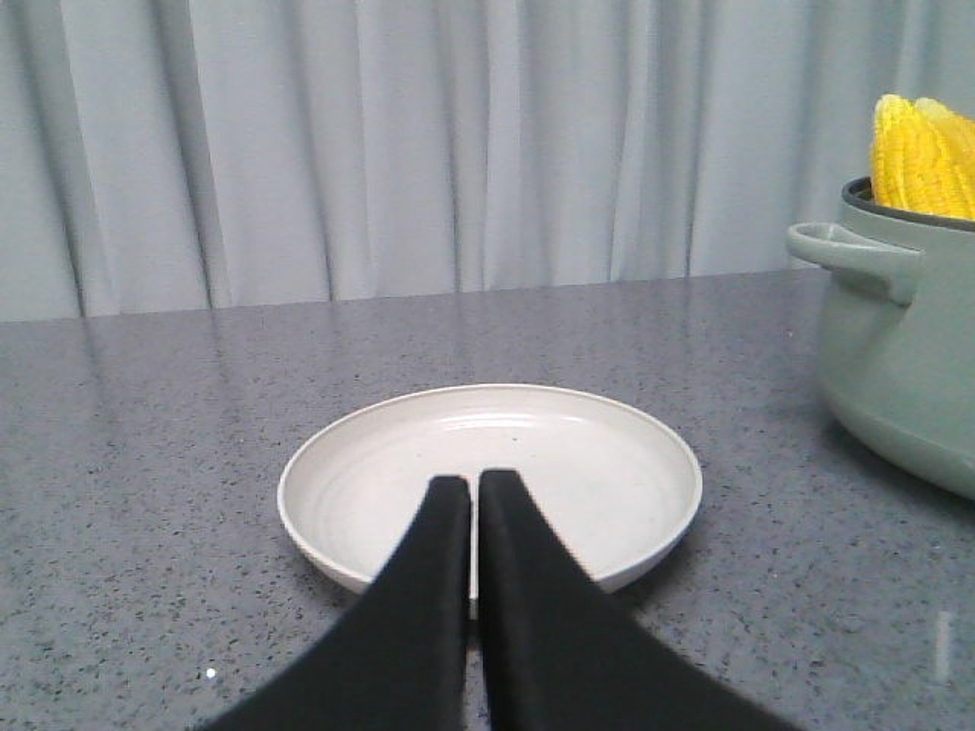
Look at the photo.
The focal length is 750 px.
<question>Report the depth value at the white plate at [611, 472]. I need it in meters. Answer in a sentence.</question>
<answer>It's roughly 0.386 metres from the lens.</answer>
<question>The white plate at [611, 472] is on the left or the right of the end effector? Tell me briefly.</question>
<answer>The white plate at [611, 472]? right.</answer>
